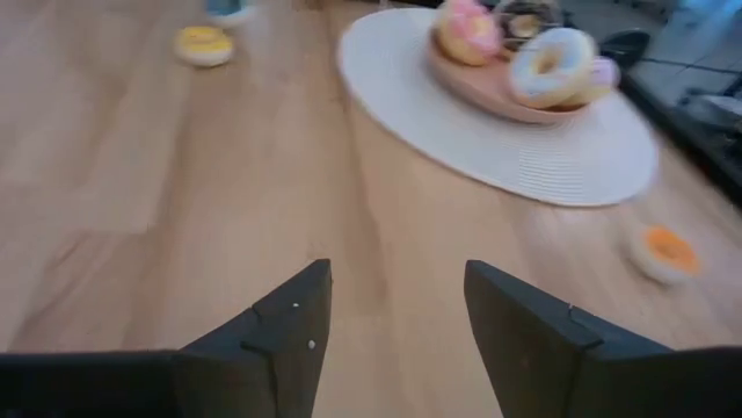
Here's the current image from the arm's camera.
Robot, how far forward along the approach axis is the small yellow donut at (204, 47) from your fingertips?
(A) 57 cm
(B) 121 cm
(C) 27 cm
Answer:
(C)
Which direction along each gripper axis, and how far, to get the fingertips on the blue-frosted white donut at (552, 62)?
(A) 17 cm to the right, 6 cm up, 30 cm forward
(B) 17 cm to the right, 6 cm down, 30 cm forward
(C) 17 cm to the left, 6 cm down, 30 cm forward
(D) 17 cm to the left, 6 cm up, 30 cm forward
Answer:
(A)
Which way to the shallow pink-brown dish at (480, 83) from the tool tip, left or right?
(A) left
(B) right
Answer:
(B)
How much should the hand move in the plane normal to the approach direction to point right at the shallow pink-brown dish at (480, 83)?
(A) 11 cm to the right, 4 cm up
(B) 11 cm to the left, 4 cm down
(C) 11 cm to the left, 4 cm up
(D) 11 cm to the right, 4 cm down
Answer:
(A)
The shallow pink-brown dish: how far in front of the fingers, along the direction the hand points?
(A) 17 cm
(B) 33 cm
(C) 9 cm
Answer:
(B)
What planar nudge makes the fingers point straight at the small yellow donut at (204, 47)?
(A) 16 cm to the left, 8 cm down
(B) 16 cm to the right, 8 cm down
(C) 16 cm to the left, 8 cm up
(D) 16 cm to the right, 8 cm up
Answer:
(C)
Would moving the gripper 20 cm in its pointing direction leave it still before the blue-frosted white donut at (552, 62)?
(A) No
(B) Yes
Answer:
(B)
